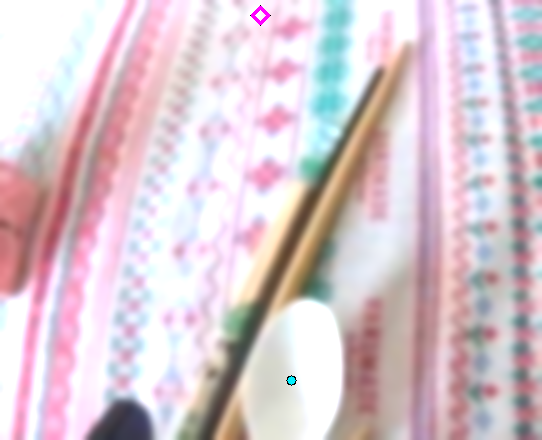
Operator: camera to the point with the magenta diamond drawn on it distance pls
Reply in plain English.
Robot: Roughly 25.8cm.
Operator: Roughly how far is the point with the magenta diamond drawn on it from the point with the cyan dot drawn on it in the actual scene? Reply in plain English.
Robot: Approximately 18.9cm.
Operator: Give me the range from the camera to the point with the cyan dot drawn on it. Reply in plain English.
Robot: Roughly 16.1cm.
